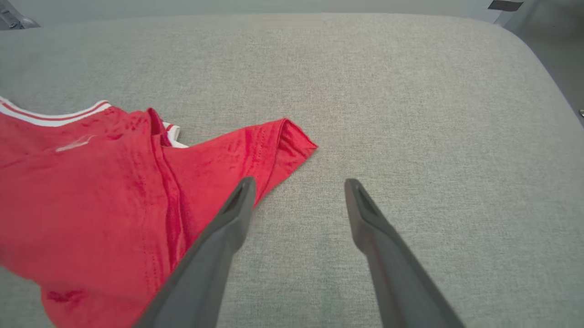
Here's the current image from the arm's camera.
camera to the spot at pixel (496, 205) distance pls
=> Approximately 185 mm.
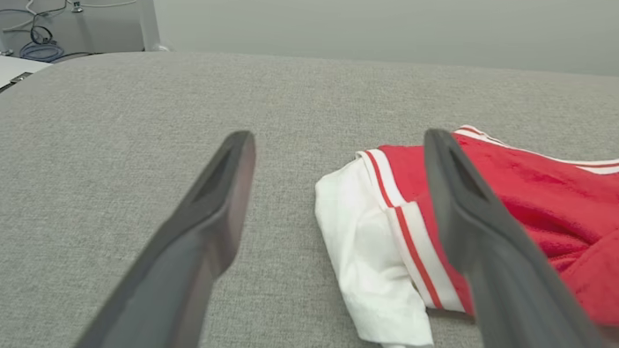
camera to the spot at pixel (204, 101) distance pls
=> Approximately 370 mm.
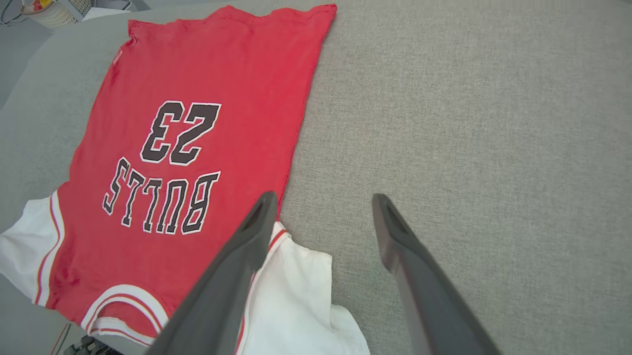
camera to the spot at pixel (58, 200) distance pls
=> Approximately 319 mm.
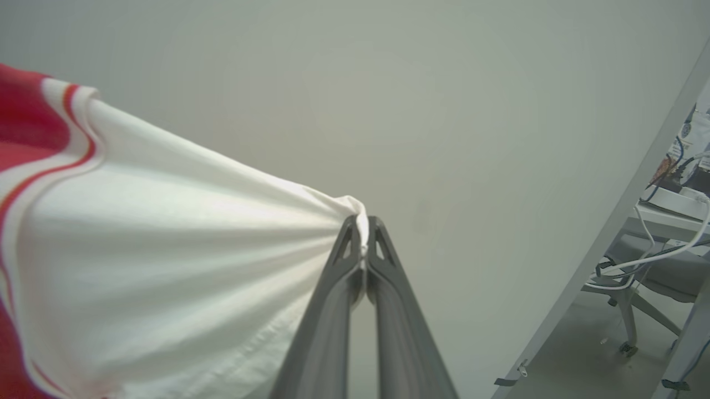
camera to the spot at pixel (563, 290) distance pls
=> Approximately 343 mm.
